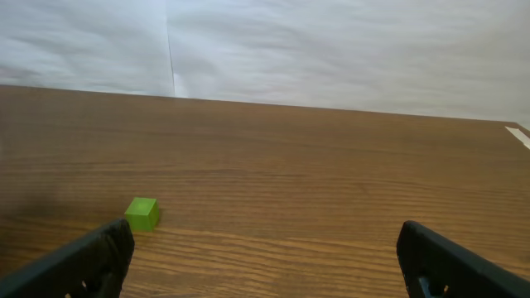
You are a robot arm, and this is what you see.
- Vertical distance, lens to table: 25.2 centimetres
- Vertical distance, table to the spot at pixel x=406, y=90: 5.9 centimetres
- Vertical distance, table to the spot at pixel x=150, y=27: 15.2 centimetres
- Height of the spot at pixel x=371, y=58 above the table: 12.0 centimetres
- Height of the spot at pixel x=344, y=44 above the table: 14.5 centimetres
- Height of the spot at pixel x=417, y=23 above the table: 19.3 centimetres
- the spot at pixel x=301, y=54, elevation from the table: 11.8 centimetres
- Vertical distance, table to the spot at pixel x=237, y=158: 0.0 centimetres
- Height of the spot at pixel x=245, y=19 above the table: 17.9 centimetres
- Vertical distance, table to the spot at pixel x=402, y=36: 16.9 centimetres
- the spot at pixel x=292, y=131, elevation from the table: 0.0 centimetres
